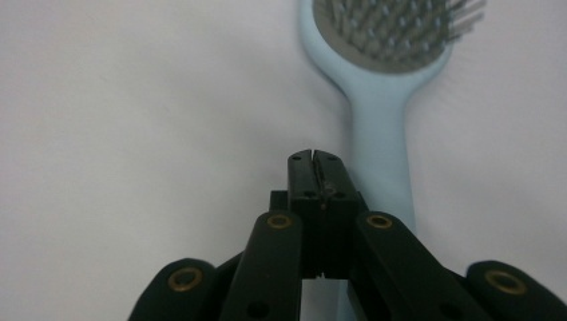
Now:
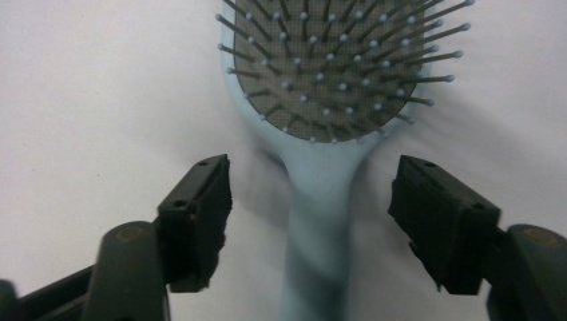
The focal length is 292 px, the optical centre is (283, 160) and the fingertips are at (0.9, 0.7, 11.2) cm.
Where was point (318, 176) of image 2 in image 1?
[378, 103]
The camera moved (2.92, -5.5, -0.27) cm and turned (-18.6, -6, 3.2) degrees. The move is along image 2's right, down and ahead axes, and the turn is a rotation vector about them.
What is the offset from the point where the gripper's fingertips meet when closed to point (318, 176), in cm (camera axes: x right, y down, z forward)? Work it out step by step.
Match in image 1: (378, 103)
Lens distortion: small
Corrected for the turn = (378, 103) rotated by (18.6, 6, -3.2) degrees = (422, -19)
Parallax in y = -19 − 176 = -195 px
Pixels from centre = -19 − 160 = -179 px
Depth = (focal length × move down − pixels from centre × move ahead) / parallax = (292 × (-5.5) − (-179) × (-0.27)) / (-195) = (-1606 − 48.33) / (-195) = -1654.33 / (-195) = 8.5 cm
Right of the camera = (x − centre x) × depth / focal length = (318 − 283) × 8.5 / 292 = 1.0 cm
Down from the camera = (y − centre y) × depth / focal length = (176 − 160) × 8.5 / 292 = 0.5 cm
Offset = (right, down, depth) − fingertips = (1.0, 0.5, 8.5) − (0.9, 0.7, 11.2) = (0.1, -0.2, -2.7) cm
Between the fingers? maybe
